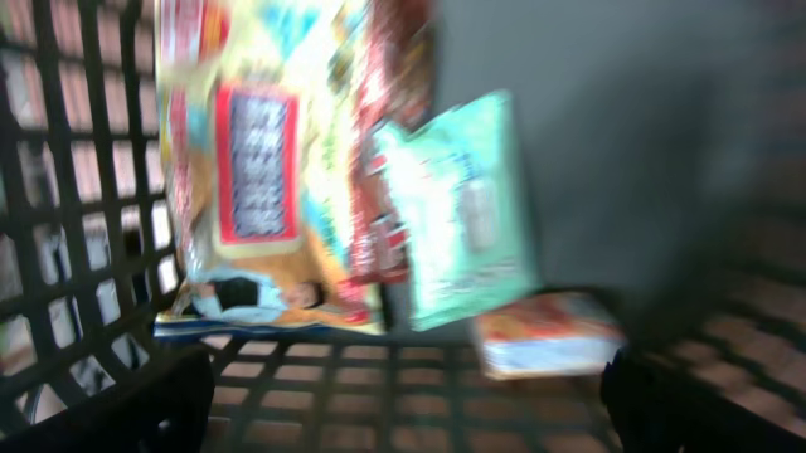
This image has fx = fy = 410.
- How big is the gap between the gripper tips and the snack bag at 258,89? Measure in m.
- 0.191 m
- Work out how far left or right the teal packet at 448,175 is from the claw. Measure in m.
- right: 0.026 m
- With 0.1 m more along my pointing direction, would I still be short of the teal packet at 448,175? Reply YES or NO.
- YES
